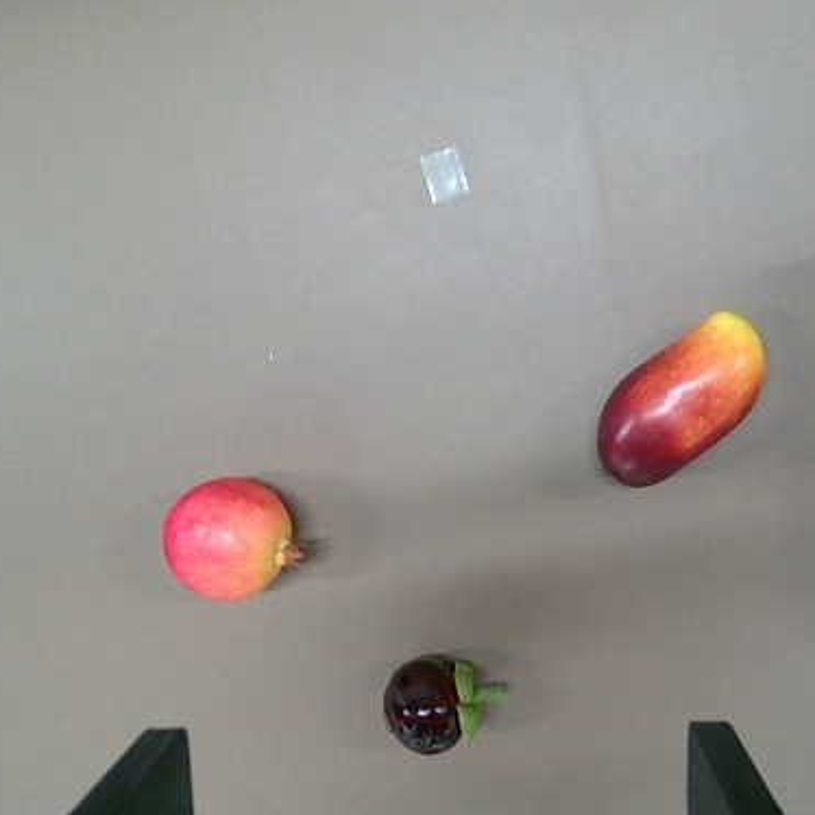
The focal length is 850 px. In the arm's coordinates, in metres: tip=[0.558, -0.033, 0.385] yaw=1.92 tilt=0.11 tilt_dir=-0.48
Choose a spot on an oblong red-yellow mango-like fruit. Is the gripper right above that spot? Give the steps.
Oblong red-yellow mango-like fruit: at (687, 395)
Spot straight below the gripper: (532, 422)
Offset right in the picture ~ 0.092 m
Offset up in the picture ~ 0.024 m
Picture right, in the arm's axes = (cos(yaw), sin(yaw)) = (cos(1.92), sin(1.92)) = (-0.342, 0.940)
Picture up, in the arm's axes = (-sin(yaw), cos(yaw)) = (-0.940, -0.342)
Move = offset right * picture right + offset up * picture up = 0.092 * (-0.342, 0.940) + 0.024 * (-0.940, -0.342) = (-0.054, 0.078) m
Goal = tip + move = (0.558, -0.033) + (-0.054, 0.078) = (0.504, 0.045) m
Distance to move = sqrt((-0.054)**2 + 0.078**2) = 0.095 m
Lined up (within 0.02 m)? 0.095 >= 0.02, so no
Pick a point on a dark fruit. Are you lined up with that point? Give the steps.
Dark fruit: at (434, 700)
Spot straight below the gripper: (532, 422)
Offset right in the picture ~ -0.063 m
Offset up in the picture ~ -0.172 m
Picture right, in the arm's axes = (cos(yaw), sin(yaw)) = (cos(1.92), sin(1.92)) = (-0.342, 0.940)
Picture up, in the arm's axes = (-sin(yaw), cos(yaw)) = (-0.940, -0.342)
Move = offset right * picture right + offset up * picture up = -0.063 * (-0.342, 0.940) + (-0.172) * (-0.940, -0.342) = (0.183, 0.000) m
Goal = tip + move = (0.558, -0.033) + (0.183, 0.000) = (0.741, -0.033) m
Distance to move = sqrt(0.183**2 + 0.000**2) = 0.183 m
Lined up (within 0.02 m)? 0.183 >= 0.02, so no
